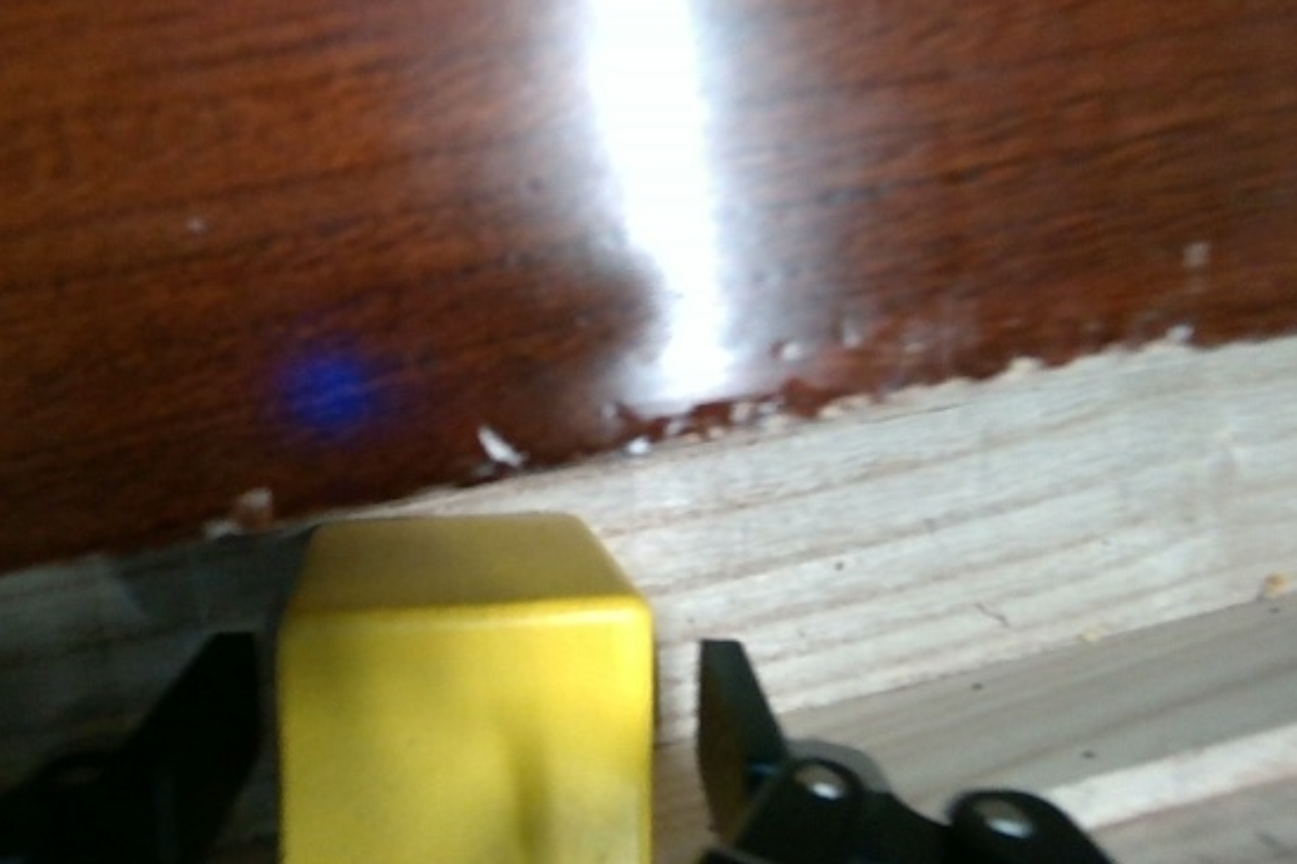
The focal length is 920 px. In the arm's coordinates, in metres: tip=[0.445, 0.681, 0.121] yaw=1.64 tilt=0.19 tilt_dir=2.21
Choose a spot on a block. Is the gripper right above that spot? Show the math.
Block: at (469, 659)
Going straight down, the gripper lands at: (485, 675)
Error right in the image ≈ -0.007 m
Error up in the image ≈ 0.023 m
Image right, in the arm's axes = (cos(yaw), sin(yaw)) = (cos(1.64), sin(1.64)) = (-0.069, 0.998)
Image up, in the arm's axes = (-sin(yaw), cos(yaw)) = (-0.998, -0.069)
Move = error right × image right + error up × image up = -0.007 × (-0.069, 0.998) + 0.023 × (-0.998, -0.069) = (-0.022, -0.009) m
Goal = tip + move = (0.445, 0.681) + (-0.022, -0.009) = (0.423, 0.672) m
Distance to move = √((-0.022)² + (-0.009)²) = 0.024 m
Lined up (within 0.02 m)? 0.024 ≥ 0.02, so no
